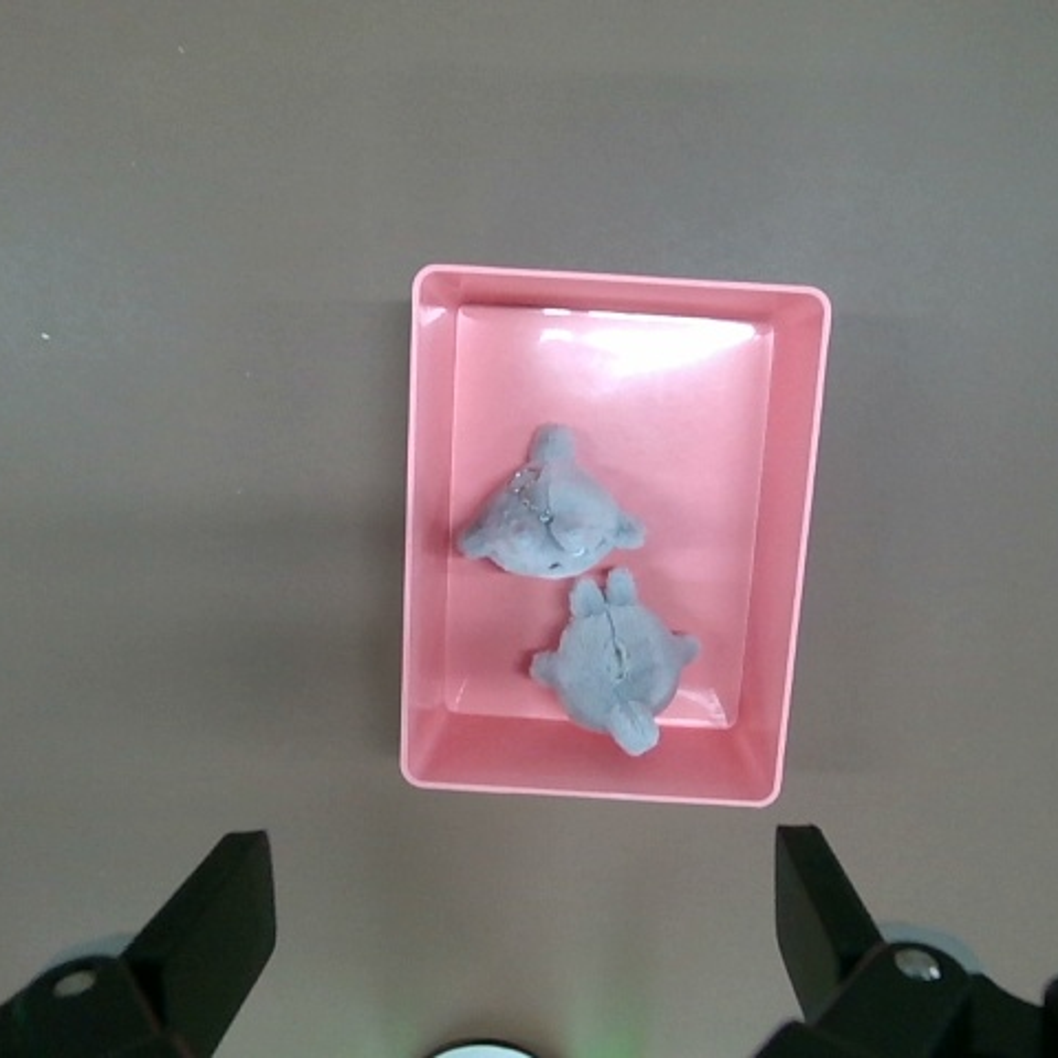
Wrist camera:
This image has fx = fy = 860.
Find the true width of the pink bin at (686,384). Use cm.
Maybe 24.5 cm.

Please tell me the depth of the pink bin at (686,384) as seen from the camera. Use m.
Maybe 0.592 m.

